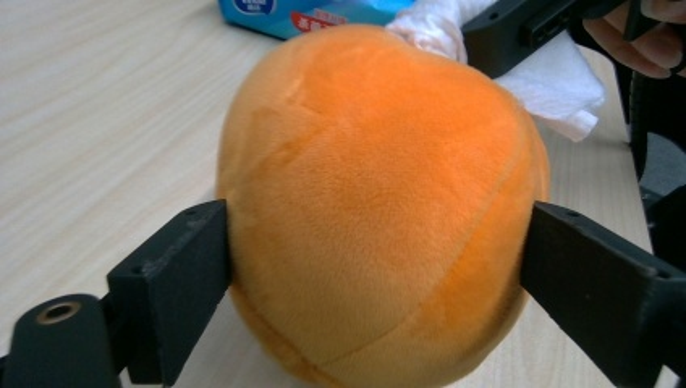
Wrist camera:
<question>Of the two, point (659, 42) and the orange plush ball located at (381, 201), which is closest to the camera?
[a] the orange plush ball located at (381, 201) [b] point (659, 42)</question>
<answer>a</answer>
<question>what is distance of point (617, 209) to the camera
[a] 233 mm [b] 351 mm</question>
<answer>a</answer>
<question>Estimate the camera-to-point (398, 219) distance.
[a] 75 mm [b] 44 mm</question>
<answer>a</answer>
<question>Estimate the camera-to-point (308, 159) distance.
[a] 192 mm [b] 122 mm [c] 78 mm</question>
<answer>c</answer>
